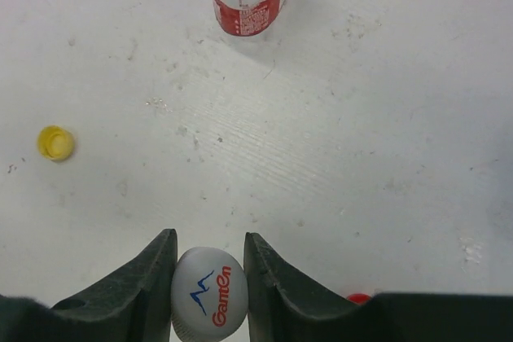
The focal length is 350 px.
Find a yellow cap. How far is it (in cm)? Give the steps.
Position in the image: (55, 138)
Edge pixels: (39, 135), (71, 151)
Size in the image = sqrt((71 - 39)^2 + (151 - 135)^2) = 36 px
Real size: about 3.3 cm
Depth = focal length * real size / size in the image = 350 * 3.3 / 36 = 32.1 cm
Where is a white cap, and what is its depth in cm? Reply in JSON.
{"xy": [208, 280], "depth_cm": 12.7}
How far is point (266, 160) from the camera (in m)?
0.287
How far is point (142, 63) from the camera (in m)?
0.309
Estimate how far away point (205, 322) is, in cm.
12.3
